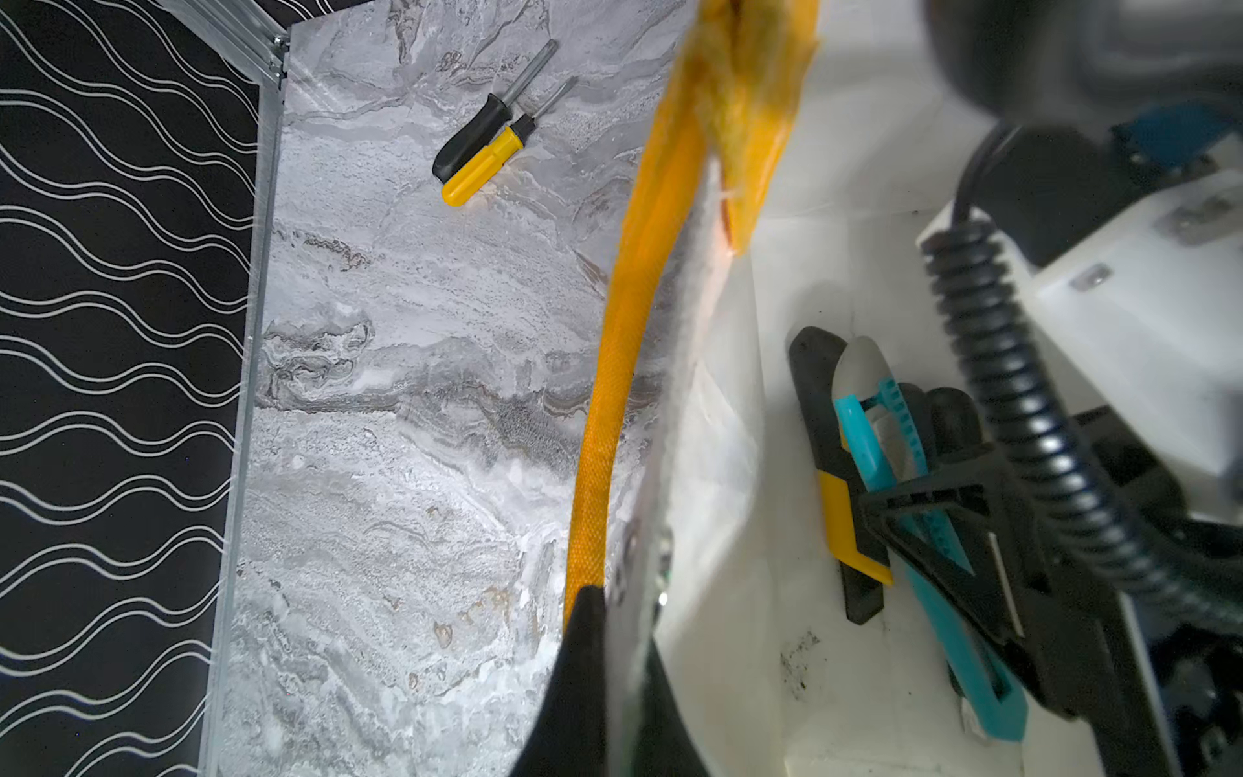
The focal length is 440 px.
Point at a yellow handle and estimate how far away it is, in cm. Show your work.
Pixel: (481, 168)
Edges: (445, 202), (516, 134)
Apparent size = √((516 - 445)² + (202 - 134)²) = 98 px
True size ≈ 7.4 cm
Distance from the camera = focal length · true size / apparent size = 440 · 7.4 / 98 = 33.2 cm
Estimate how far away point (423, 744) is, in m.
0.281
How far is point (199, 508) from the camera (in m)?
0.357
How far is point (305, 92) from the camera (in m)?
0.419
